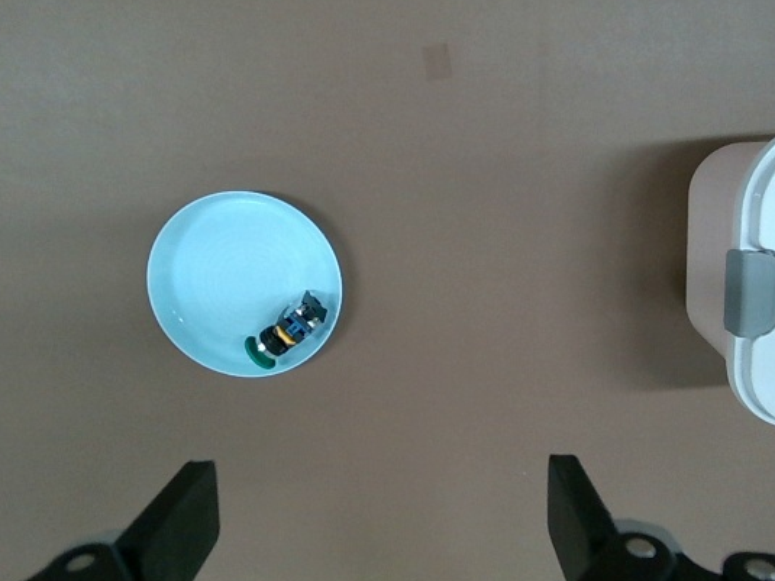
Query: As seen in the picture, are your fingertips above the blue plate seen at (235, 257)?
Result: no
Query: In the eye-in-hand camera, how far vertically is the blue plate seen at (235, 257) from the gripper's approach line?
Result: 0.029 m up
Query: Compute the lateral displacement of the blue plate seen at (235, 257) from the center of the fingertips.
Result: 0.170 m to the left
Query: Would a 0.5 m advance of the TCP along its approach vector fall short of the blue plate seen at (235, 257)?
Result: no
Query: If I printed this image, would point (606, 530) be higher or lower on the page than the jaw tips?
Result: lower
